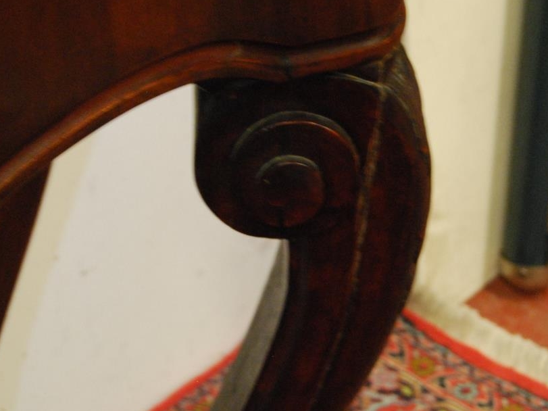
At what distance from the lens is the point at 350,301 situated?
0.61 meters

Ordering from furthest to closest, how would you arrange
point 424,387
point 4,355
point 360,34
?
point 424,387, point 4,355, point 360,34

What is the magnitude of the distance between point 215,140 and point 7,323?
73cm

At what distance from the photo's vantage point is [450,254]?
1.64m

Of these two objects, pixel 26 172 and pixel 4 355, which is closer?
pixel 26 172

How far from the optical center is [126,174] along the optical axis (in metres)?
1.23

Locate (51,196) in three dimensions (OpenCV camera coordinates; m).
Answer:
(-0.23, -0.01, 1.17)

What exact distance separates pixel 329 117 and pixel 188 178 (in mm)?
769

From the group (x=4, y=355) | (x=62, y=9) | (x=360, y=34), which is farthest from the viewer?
(x=4, y=355)

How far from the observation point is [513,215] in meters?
1.65

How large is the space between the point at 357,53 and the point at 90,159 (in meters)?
0.70

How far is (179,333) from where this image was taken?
142cm

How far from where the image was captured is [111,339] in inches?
52.0

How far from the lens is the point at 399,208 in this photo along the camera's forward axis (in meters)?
0.58

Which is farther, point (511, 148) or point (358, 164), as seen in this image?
point (511, 148)

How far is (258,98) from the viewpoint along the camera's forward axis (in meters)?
0.53

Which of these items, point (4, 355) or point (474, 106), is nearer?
point (4, 355)

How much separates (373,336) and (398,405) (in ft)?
2.76

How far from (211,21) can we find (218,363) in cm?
105

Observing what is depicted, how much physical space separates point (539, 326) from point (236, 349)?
1.55 ft

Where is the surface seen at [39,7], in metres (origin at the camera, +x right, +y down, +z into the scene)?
(-0.09, -0.08, 0.43)

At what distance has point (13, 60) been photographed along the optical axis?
43 centimetres

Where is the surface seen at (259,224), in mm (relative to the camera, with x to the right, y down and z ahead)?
(-7, 9, 553)
